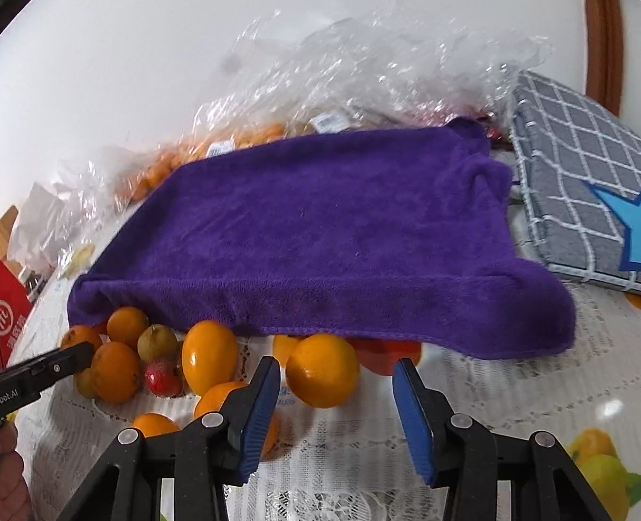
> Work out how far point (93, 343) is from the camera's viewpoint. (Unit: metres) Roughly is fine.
0.17 metres
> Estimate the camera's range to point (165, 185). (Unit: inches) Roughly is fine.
12 inches
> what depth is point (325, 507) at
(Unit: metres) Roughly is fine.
0.09 metres
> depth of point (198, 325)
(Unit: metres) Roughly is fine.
0.15 metres
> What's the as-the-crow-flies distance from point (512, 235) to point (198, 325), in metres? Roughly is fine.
0.22 metres
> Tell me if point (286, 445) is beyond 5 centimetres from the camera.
yep
